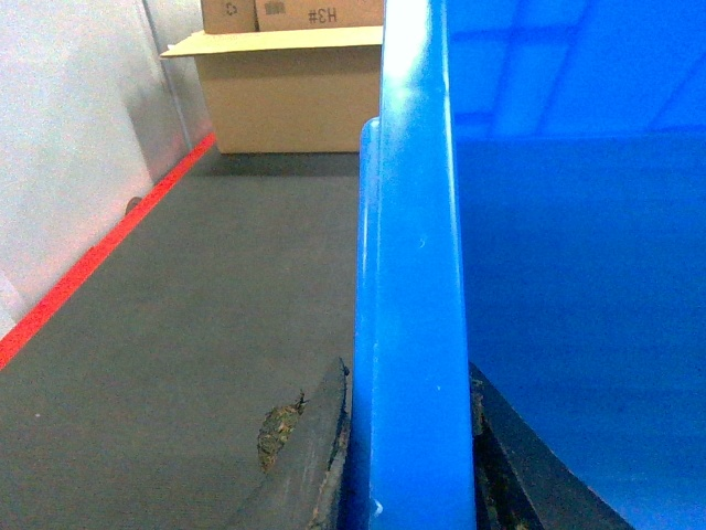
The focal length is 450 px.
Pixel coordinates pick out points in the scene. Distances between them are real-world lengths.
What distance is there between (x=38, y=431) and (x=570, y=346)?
1.657 ft

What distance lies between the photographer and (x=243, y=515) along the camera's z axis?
0.214ft

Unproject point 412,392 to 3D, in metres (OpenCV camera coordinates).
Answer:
(0.007, 0.018, 0.070)

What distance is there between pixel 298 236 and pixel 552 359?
0.549m

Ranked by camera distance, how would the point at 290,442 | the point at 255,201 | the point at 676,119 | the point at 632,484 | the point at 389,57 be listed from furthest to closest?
the point at 255,201
the point at 676,119
the point at 632,484
the point at 389,57
the point at 290,442

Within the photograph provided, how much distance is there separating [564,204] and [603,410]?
0.384 ft

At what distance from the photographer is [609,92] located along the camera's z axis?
25.6 cm

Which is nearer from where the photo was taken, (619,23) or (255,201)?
(619,23)

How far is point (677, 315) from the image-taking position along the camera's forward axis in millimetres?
239

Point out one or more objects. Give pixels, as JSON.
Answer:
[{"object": "white wall", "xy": [66, 145]}]

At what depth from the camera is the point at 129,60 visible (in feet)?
2.981

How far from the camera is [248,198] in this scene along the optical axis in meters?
0.855

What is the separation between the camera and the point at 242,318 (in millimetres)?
573

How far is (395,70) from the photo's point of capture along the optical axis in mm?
102

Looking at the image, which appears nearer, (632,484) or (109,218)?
(632,484)

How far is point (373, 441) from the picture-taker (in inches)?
2.59

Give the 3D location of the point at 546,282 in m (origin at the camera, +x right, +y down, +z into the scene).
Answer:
(0.101, 0.004, 0.250)

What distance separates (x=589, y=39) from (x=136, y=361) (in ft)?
1.745
